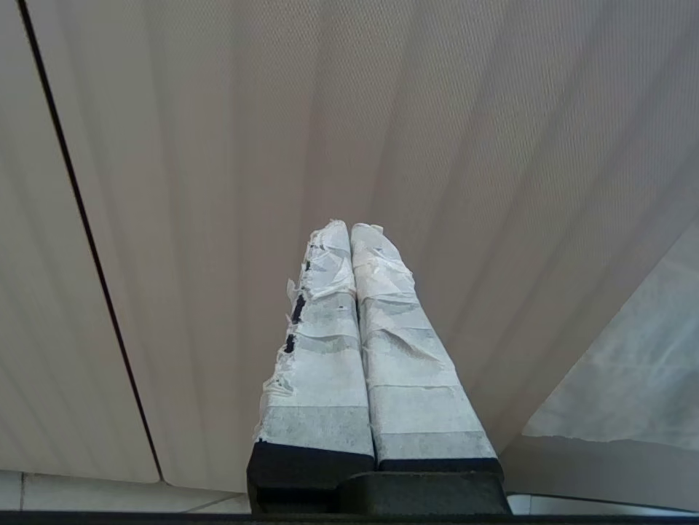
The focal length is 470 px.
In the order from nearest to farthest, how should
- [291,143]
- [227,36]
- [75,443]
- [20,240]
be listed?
[227,36] → [291,143] → [20,240] → [75,443]

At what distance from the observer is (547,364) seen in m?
0.440

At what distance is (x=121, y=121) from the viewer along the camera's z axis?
272mm

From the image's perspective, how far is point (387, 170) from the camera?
0.300m

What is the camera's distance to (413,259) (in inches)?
13.78

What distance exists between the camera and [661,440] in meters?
0.541

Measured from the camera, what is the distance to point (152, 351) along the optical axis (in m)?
0.415

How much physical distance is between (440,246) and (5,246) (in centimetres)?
32.0

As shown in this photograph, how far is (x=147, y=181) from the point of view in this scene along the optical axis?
0.981 ft

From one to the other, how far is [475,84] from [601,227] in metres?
0.143

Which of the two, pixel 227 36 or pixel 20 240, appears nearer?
pixel 227 36

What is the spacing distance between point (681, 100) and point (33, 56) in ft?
1.173

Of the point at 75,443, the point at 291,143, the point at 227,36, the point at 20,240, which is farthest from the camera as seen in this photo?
the point at 75,443

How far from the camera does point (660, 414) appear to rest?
51.0cm

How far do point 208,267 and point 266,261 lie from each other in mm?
45

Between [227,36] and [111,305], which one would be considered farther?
[111,305]

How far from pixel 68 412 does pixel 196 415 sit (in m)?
0.144

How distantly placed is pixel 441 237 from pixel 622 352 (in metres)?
0.244

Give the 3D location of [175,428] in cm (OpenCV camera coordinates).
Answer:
(-19.2, 18.3, 50.8)

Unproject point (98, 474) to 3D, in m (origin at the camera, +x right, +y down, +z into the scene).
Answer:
(-0.332, 0.281, 0.598)

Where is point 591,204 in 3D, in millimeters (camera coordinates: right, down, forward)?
(157, -38, 323)

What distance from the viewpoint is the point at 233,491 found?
637 millimetres
